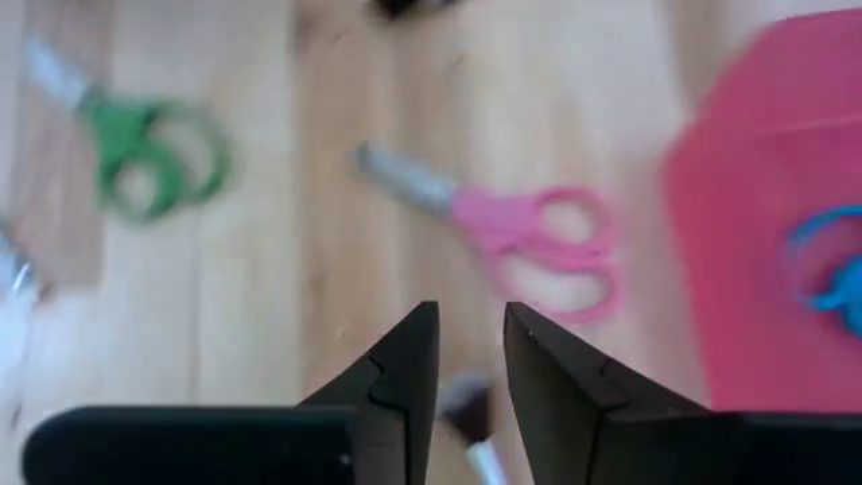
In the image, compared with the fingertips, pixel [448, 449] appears lower.
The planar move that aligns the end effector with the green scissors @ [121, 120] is 0.15 meters to the left and 0.04 meters up.
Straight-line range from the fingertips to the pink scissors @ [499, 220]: 0.08 meters.
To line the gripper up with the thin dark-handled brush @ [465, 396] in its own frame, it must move 0.05 meters down.
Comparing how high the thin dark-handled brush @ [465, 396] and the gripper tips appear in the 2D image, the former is lower.
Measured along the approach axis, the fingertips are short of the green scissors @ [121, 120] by 0.11 meters.
